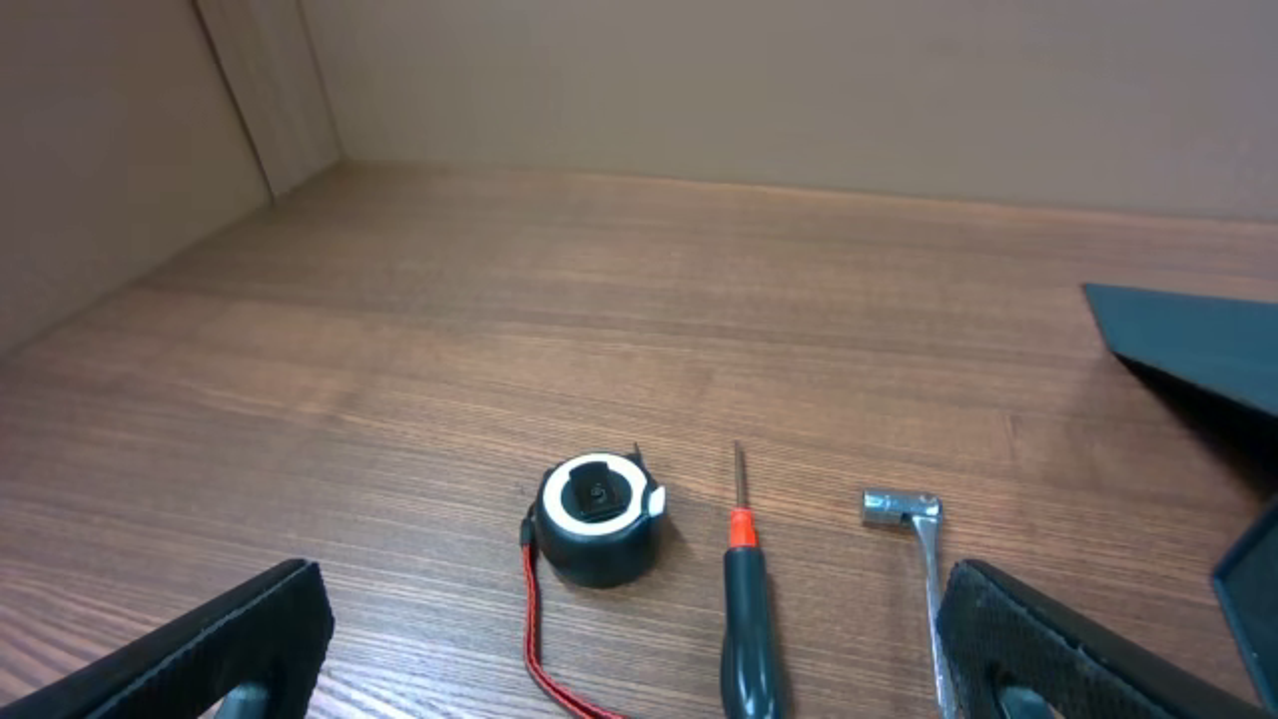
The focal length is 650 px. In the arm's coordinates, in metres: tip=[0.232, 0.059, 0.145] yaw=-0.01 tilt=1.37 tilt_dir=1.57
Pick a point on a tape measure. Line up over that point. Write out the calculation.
Tape measure: pixel (596, 518)
Spot straight below the gripper: below the picture
Gap right in the picture ≈ -0.022 m
Gap up in the picture ≈ 0.116 m
Picture right, in the arm's axes = (cos(yaw), sin(yaw)) = (cos(-0.01), sin(-0.01)) = (1.000, -0.010)
Picture up, in the arm's axes = (-sin(yaw), cos(yaw)) = (0.010, 1.000)
Move = gap right * picture right + gap up * picture up = -0.022 * (1.000, -0.010) + 0.116 * (0.010, 1.000) = (-0.021, 0.116) m
Target = tip + move = (0.232, 0.059) + (-0.021, 0.116) = (0.211, 0.175) m
Length of the move = sqrt((-0.021)^2 + 0.116^2) = 0.118 m
Lined up before moving (within 0.02 m)? 0.118 >= 0.02, so no
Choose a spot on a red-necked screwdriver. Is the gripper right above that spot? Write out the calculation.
Red-necked screwdriver: pixel (743, 602)
Spot straight below the gripper: below the picture
Gap right in the picture ≈ 0.035 m
Gap up in the picture ≈ 0.084 m
Picture right, in the arm's axes = (cos(yaw), sin(yaw)) = (cos(-0.01), sin(-0.01)) = (1.000, -0.010)
Picture up, in the arm's axes = (-sin(yaw), cos(yaw)) = (0.010, 1.000)
Move = gap right * picture right + gap up * picture up = 0.035 * (1.000, -0.010) + 0.084 * (0.010, 1.000) = (0.036, 0.084) m
Target = tip + move = (0.232, 0.059) + (0.036, 0.084) = (0.268, 0.143) m
Length of the move = sqrt(0.036^2 + 0.084^2) = 0.091 m
Lined up (within 0.02 m)? 0.091 >= 0.02, so no
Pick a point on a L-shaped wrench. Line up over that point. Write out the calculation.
L-shaped wrench: pixel (931, 552)
Spot straight below the gripper: below the picture
Gap right in the picture ≈ 0.120 m
Gap up in the picture ≈ 0.114 m
Picture right, in the arm's axes = (cos(yaw), sin(yaw)) = (cos(-0.01), sin(-0.01)) = (1.000, -0.010)
Picture up, in the arm's axes = (-sin(yaw), cos(yaw)) = (0.010, 1.000)
Move = gap right * picture right + gap up * picture up = 0.120 * (1.000, -0.010) + 0.114 * (0.010, 1.000) = (0.121, 0.113) m
Target = tip + move = (0.232, 0.059) + (0.121, 0.113) = (0.353, 0.172) m
Length of the move = sqrt(0.121^2 + 0.113^2) = 0.166 m
Lined up before moving (within 0.02 m)? 0.166 >= 0.02, so no
